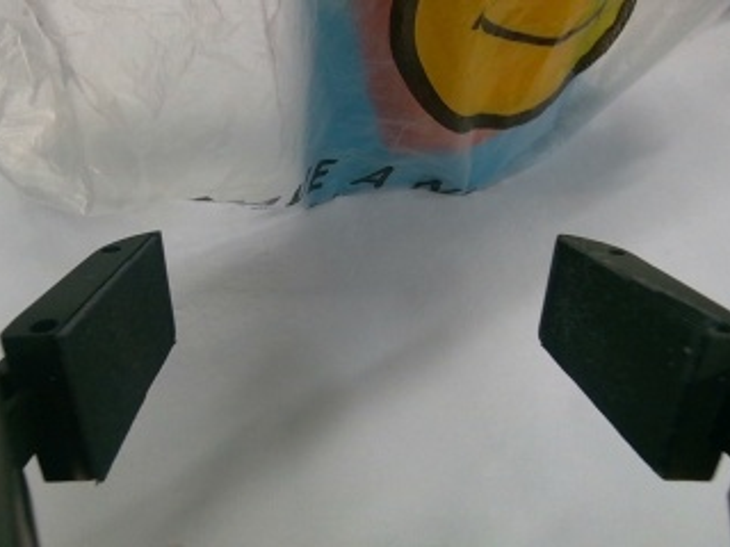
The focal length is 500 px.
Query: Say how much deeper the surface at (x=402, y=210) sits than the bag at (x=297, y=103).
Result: approx. 1.8 inches
